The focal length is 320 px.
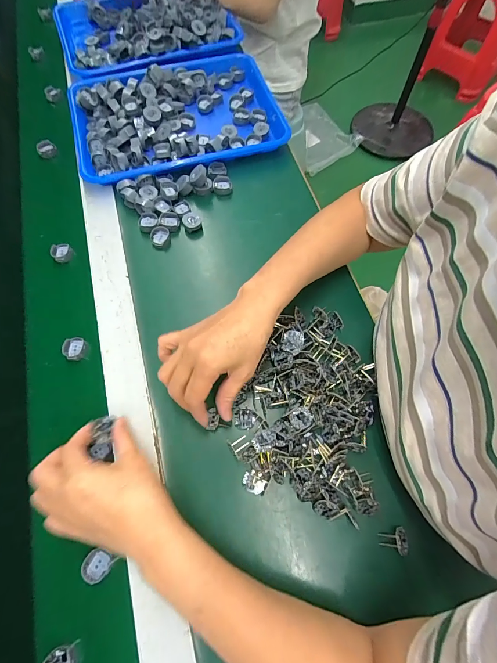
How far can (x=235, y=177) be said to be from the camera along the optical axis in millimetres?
520

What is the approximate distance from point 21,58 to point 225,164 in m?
0.502

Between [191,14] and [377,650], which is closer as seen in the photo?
[377,650]

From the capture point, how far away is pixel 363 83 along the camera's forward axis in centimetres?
134.1

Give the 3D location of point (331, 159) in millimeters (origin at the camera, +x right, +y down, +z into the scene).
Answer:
(381, -791, 1494)

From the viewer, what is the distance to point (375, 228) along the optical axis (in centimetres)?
38.5

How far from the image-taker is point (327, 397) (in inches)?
14.66

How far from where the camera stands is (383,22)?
1956 millimetres

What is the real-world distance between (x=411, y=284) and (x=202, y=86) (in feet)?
1.634

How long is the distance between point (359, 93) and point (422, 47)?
0.256m

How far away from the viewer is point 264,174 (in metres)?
0.527

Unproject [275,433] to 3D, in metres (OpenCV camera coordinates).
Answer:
(0.028, 0.108, 0.341)

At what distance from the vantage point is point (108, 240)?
1.559 ft

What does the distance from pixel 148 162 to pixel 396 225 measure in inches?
15.39

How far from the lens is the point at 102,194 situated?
50.4cm

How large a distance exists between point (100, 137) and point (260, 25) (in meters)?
0.509

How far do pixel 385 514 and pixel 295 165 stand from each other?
0.504m

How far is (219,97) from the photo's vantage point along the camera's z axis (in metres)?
0.571

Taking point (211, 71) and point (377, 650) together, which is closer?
point (377, 650)

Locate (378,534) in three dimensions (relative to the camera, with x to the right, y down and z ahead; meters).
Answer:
(0.132, 0.205, 0.327)

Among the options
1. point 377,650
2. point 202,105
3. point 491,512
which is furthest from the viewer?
point 202,105

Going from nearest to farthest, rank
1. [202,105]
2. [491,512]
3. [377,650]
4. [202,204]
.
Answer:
[491,512] → [377,650] → [202,204] → [202,105]
